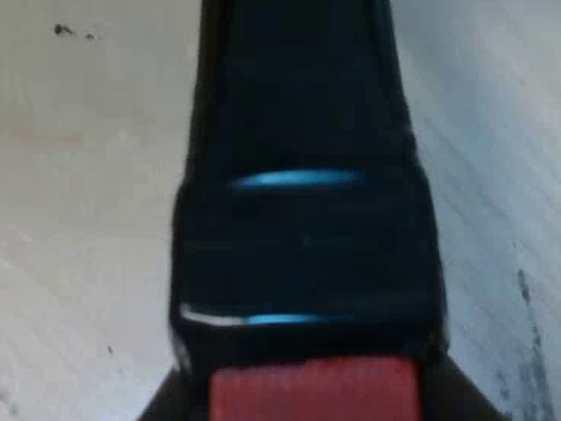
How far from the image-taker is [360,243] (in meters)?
0.087

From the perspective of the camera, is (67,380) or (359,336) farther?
(67,380)

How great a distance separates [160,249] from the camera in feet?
0.621

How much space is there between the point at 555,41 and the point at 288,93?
132mm

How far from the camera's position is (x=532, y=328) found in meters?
0.186

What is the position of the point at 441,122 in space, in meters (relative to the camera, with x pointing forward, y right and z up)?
(0.201, 0.035, 0.019)

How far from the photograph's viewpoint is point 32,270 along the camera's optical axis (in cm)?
18.7

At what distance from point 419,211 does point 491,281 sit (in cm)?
10.5

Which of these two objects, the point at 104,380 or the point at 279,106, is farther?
the point at 104,380

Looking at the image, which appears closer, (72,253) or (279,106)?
(279,106)

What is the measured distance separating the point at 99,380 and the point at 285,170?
102mm

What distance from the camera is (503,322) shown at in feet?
0.611

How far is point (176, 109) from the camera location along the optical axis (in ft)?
0.657

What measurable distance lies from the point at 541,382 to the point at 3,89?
0.127 metres

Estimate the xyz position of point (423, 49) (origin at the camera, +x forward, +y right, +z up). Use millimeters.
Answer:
(207, 32, 36)

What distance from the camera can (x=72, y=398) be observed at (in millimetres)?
178

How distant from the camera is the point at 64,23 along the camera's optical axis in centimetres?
20.7

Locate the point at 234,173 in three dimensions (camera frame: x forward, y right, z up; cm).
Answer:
(9.1, -0.5, 0.4)

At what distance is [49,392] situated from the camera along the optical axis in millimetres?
179

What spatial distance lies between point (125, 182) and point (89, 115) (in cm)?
1.8

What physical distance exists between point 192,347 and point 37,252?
11.0 cm
